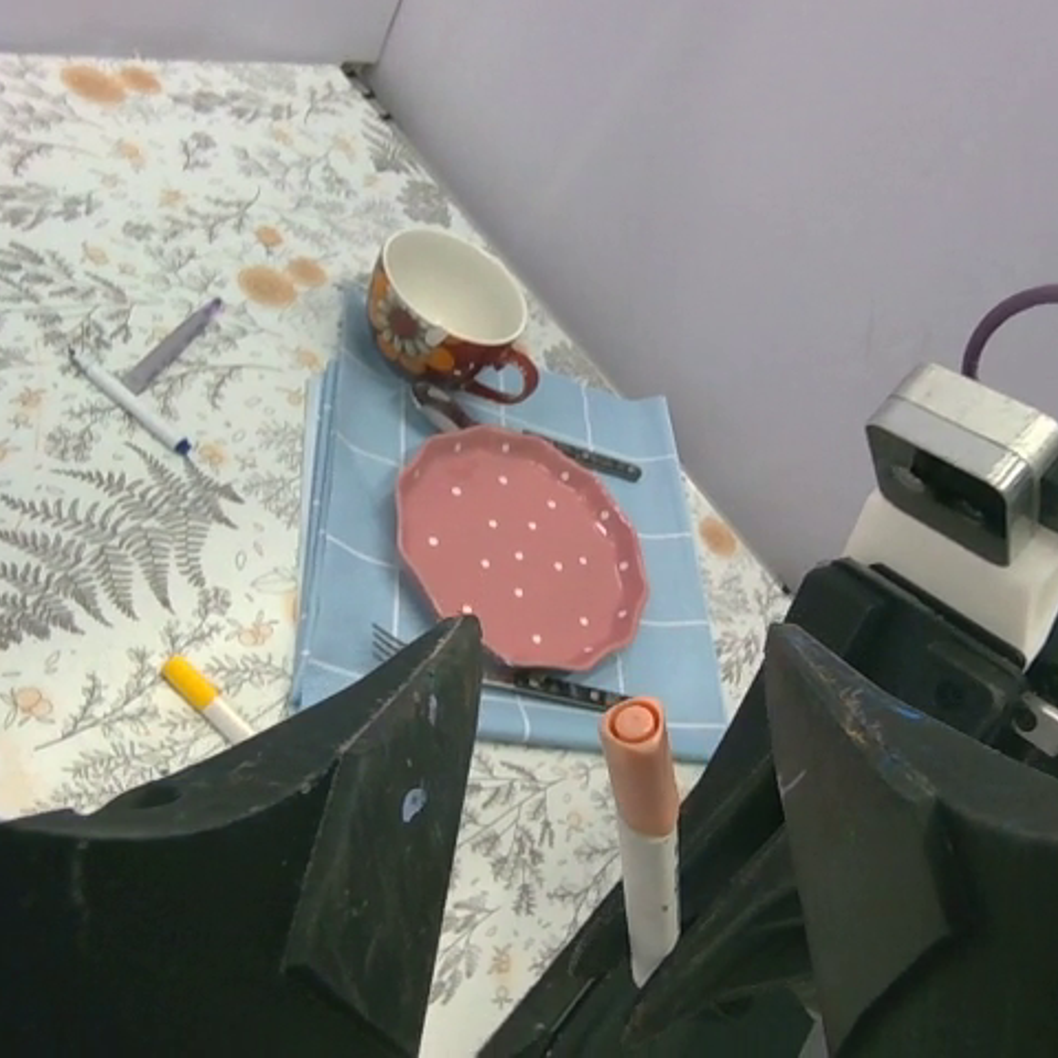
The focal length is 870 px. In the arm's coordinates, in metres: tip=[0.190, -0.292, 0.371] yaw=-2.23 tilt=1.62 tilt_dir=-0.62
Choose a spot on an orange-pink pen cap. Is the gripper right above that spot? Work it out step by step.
Orange-pink pen cap: pixel (633, 726)
Where the gripper would land: (153, 1044)
Gap right in the image ≈ 0.010 m
Gap up in the image ≈ -0.009 m (measured parallel to the ground, though from here the point appears above the landing spot)
Image right, in the arm's axes = (cos(yaw), sin(yaw)) = (cos(-2.23), sin(-2.23)) = (-0.612, -0.790)
Image up, in the arm's axes = (-sin(yaw), cos(yaw)) = (0.790, -0.612)
Move = gap right × image right + gap up × image up = 0.010 × (-0.612, -0.790) + (-0.009) × (0.790, -0.612) = (-0.013, -0.002) m
Goal = tip + move = (0.190, -0.292) + (-0.013, -0.002) = (0.177, -0.294) m
Distance to move = √((-0.013)² + (-0.002)²) = 0.013 m
Lined up (within 0.02 m)? 0.013 < 0.02, so yes
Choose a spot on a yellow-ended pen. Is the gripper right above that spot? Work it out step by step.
Yellow-ended pen: pixel (201, 695)
Where the gripper would land: (153, 1044)
Gap right in the image ≈ -0.034 m (measured parallel to the ground, though from here the point appears right of the landing spot)
Gap up in the image ≈ 0.150 m
Image right, in the arm's axes = (cos(yaw), sin(yaw)) = (cos(-2.23), sin(-2.23)) = (-0.612, -0.790)
Image up, in the arm's axes = (-sin(yaw), cos(yaw)) = (0.790, -0.612)
Move = gap right × image right + gap up × image up = -0.034 × (-0.612, -0.790) + 0.150 × (0.790, -0.612) = (0.139, -0.065) m
Goal = tip + move = (0.190, -0.292) + (0.139, -0.065) = (0.329, -0.357) m
Distance to move = √(0.139² + (-0.065)²) = 0.153 m
Lined up (within 0.02 m)? 0.153 ≥ 0.02, so no
